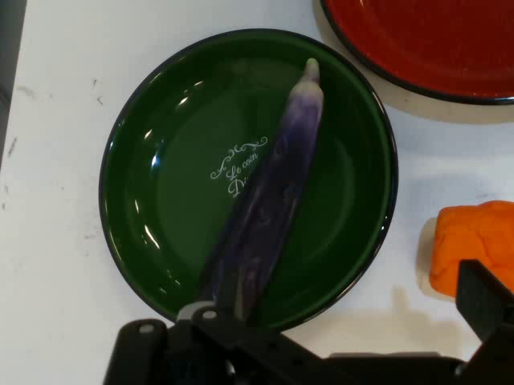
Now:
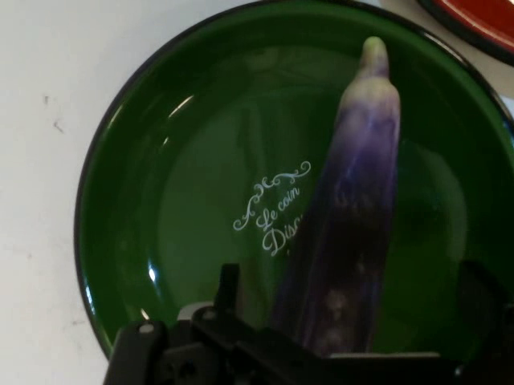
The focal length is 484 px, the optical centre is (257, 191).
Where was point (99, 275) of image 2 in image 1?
[114, 196]
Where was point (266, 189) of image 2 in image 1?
[236, 153]
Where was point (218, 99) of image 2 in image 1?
[212, 91]
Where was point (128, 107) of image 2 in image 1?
[152, 87]
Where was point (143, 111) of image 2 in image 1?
[161, 91]
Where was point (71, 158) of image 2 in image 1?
[105, 122]
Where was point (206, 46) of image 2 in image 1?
[209, 54]
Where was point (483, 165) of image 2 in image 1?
[368, 142]
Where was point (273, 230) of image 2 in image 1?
[236, 180]
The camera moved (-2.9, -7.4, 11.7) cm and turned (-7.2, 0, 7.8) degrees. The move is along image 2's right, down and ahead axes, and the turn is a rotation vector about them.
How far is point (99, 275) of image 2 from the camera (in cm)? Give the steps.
In image 1: (114, 196)
Lens distortion: small
With the camera's turn undone = (114, 196) rotated by (7.2, 0, -7.8) degrees = (111, 155)
Shift in y = 155 - 275 = -120 px
Pixels from centre = 155 - 191 = -36 px
Depth = (focal length * move down - pixels from centre * move ahead) / shift = (484 * (-7.4) - (-36) * 11.7) / (-120) = (-3581.6 - (-421.2)) / (-120) = -3160.4 / (-120) = 26.3 cm
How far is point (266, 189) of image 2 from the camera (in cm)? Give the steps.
In image 1: (236, 153)
Lens distortion: small
With the camera's turn undone = (236, 153) rotated by (7.2, 0, -7.8) degrees = (226, 94)
Shift in y = 94 - 189 = -95 px
Pixels from centre = 94 - 191 = -97 px
Depth = (focal length * move down - pixels from centre * move ahead) / shift = (484 * (-7.4) - (-97) * 11.7) / (-95) = (-3581.6 - (-1134.9)) / (-95) = -2446.7 / (-95) = 25.8 cm
